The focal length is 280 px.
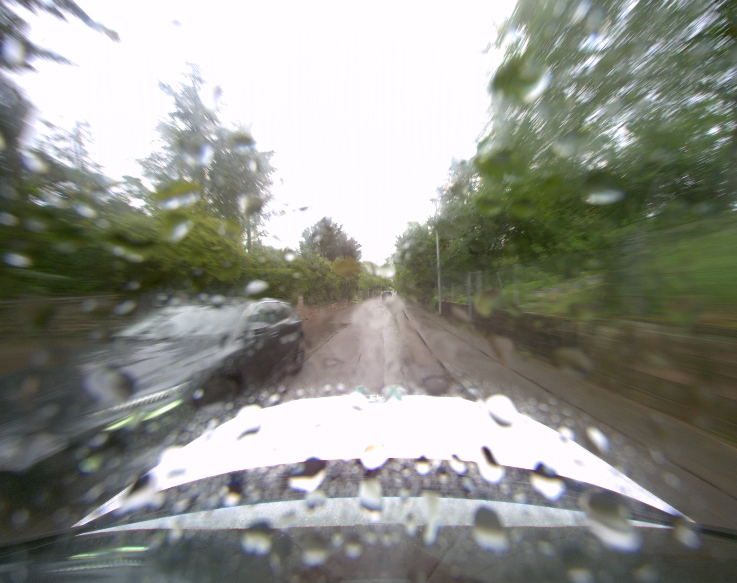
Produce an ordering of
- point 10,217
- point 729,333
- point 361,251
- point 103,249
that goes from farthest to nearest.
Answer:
point 361,251 → point 103,249 → point 10,217 → point 729,333

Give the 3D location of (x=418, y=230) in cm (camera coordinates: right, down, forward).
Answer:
(296, -390, 1841)

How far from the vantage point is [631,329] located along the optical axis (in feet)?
10.8

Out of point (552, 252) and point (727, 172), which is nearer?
point (727, 172)

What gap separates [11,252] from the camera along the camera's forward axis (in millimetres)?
4698

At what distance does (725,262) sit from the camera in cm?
282

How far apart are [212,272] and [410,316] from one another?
9.65 metres

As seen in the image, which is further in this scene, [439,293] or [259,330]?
[439,293]

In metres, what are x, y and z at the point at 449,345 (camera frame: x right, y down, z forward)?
(1.91, 1.37, 6.89)

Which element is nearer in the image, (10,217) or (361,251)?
(10,217)

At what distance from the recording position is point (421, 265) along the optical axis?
698 inches

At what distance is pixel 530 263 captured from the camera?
16035mm

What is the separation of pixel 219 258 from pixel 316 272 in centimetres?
592

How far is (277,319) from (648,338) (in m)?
5.02

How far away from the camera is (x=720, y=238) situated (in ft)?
10.4

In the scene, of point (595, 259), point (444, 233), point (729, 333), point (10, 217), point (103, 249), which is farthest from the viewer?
point (444, 233)

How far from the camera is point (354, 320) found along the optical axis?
1508 cm

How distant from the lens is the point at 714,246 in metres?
3.03

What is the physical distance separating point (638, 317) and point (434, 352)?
3.83 metres

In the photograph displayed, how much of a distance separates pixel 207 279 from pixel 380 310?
14.4 metres

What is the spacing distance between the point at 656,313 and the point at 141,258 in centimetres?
1219

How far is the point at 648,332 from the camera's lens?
10.1 feet

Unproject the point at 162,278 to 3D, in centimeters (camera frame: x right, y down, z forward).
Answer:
(-753, -39, 984)
